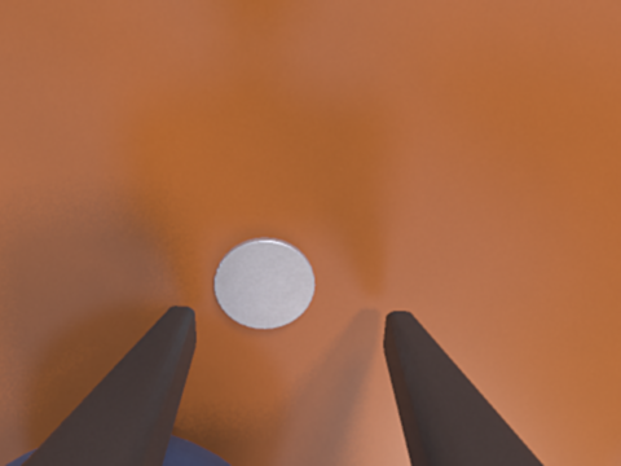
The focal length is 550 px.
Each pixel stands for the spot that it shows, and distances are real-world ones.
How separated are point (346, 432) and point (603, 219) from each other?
0.081 meters

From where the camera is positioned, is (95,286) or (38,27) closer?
(38,27)

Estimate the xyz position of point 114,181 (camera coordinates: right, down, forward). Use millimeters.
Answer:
(-41, -11, 113)

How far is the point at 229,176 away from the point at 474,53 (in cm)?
5.4

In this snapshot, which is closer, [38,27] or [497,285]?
[38,27]

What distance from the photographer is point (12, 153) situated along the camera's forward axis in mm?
108

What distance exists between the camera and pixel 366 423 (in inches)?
5.69

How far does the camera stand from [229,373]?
13.4cm

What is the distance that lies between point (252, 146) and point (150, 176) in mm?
22

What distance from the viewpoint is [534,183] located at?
121mm

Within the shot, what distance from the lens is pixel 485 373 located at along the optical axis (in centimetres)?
14.1

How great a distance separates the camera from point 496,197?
12.2 cm

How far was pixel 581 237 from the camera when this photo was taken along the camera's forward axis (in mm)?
127

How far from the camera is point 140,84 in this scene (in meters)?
0.105

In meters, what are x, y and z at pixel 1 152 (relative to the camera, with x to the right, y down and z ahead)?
(-0.062, -0.016, 0.108)

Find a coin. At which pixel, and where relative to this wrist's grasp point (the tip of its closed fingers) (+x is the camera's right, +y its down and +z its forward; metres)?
(264,282), offset (-0.006, -0.009, 0.004)

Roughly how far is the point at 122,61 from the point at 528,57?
0.079 m
